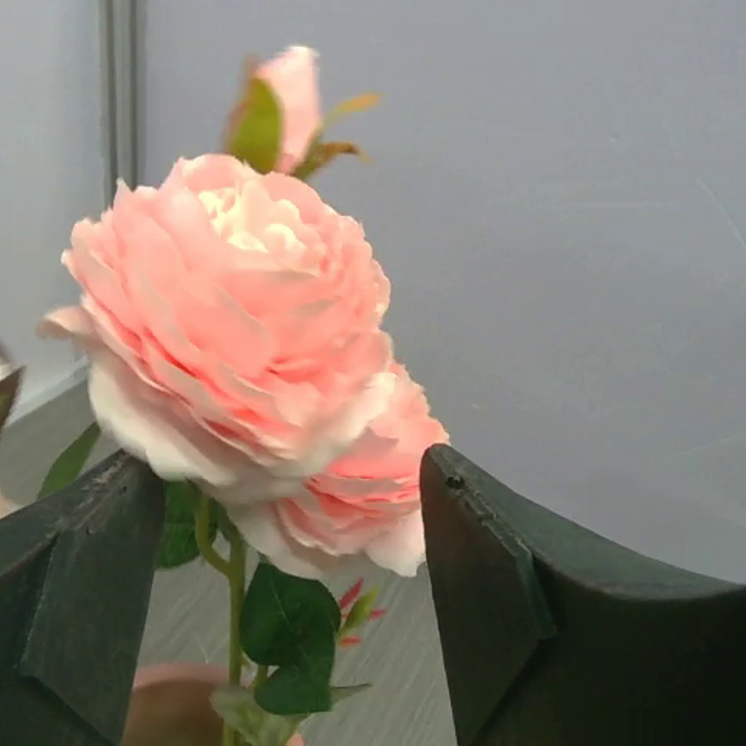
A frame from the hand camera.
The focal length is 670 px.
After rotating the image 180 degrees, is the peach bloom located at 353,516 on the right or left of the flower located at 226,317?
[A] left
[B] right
A
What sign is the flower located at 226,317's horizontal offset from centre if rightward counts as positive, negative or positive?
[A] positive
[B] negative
B
